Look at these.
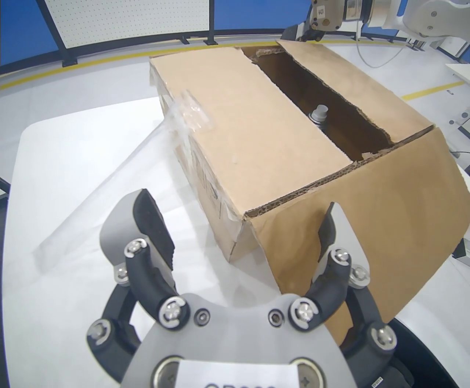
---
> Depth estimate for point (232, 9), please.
1778 millimetres
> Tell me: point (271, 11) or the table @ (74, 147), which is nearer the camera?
The table @ (74, 147)
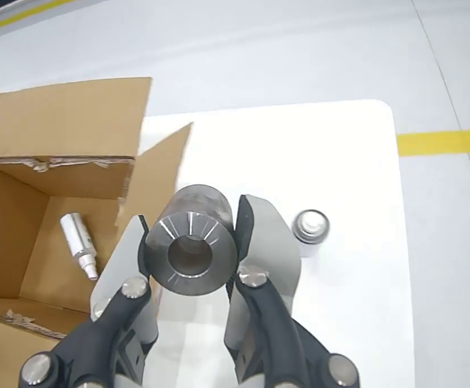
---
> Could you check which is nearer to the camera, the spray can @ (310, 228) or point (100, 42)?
The spray can @ (310, 228)
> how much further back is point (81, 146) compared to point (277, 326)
286 millimetres
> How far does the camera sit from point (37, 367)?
63 millimetres
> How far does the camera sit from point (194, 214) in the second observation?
100 millimetres
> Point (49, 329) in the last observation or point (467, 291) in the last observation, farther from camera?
Point (467, 291) in the last observation
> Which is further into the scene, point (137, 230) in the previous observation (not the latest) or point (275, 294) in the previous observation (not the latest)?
Point (275, 294) in the previous observation (not the latest)
